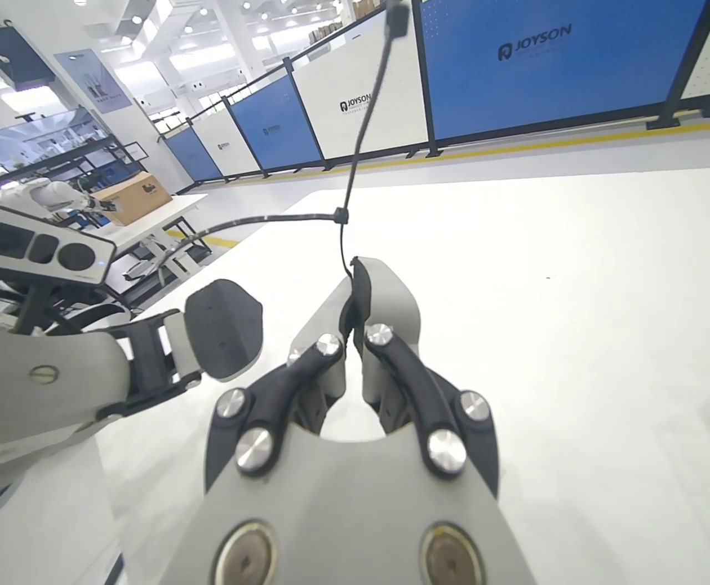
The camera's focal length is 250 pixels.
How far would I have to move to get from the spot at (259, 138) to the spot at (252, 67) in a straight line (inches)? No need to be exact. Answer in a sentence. From the spot at (259, 138) to the spot at (252, 67) it is 71 in.
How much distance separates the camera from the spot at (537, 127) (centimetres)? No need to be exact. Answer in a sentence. From where the picture was taken, the spot at (537, 127) is about 187 cm away.
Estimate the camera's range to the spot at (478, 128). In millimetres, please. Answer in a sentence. The spot at (478, 128) lies at roughly 2094 mm from the camera.
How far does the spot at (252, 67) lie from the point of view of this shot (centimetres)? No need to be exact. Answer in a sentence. The spot at (252, 67) has a depth from the camera of 405 cm.
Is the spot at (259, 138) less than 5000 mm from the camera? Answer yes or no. yes
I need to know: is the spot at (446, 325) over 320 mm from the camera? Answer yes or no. no
